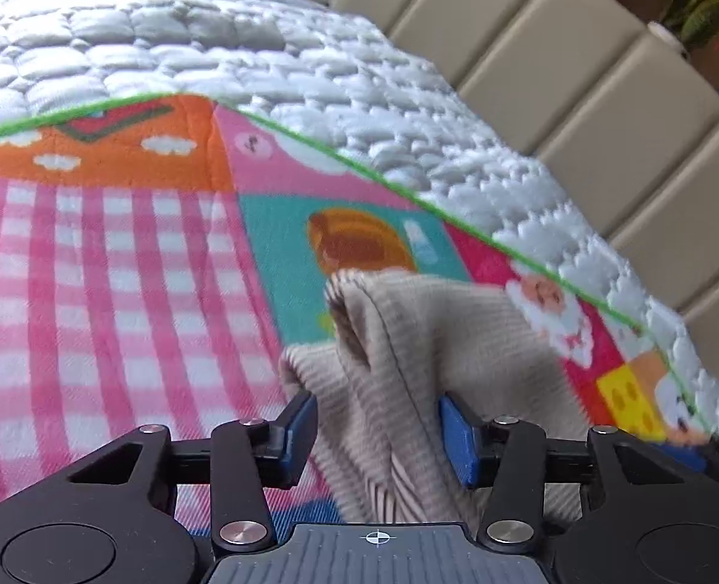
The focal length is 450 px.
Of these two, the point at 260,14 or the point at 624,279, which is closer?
the point at 260,14

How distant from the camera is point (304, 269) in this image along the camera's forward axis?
0.902 feet

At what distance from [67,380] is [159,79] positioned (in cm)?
28.7

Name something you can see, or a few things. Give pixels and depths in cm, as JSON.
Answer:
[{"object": "colourful play mat", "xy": [71, 267], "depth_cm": 18.9}, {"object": "beige padded headboard", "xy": [617, 72], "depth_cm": 57.2}]

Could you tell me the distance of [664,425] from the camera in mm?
396

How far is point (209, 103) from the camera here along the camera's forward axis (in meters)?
0.33

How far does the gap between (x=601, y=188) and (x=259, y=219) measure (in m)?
0.59

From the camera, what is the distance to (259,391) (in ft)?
0.69

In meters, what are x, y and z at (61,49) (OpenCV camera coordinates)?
(-0.270, -0.216, 0.298)

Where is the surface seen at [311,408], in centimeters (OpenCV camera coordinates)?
(-1.4, 3.3, 12.7)

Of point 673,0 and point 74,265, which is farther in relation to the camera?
point 673,0

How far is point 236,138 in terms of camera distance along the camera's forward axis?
12.46 inches

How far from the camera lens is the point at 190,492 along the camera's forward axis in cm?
15.5

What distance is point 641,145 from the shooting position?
1.915ft

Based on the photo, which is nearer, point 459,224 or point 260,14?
point 459,224

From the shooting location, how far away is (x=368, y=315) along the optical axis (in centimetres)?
15.0

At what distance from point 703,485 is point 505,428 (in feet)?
0.16

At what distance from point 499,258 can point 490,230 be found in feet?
0.18
